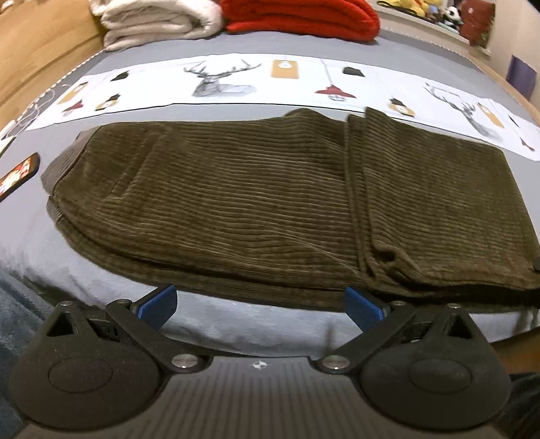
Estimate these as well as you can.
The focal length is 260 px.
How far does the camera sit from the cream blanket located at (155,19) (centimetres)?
65.3 centimetres.
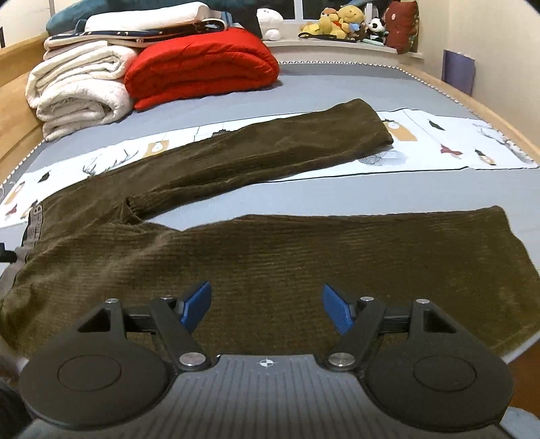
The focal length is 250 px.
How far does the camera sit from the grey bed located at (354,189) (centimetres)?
35.3 centimetres.
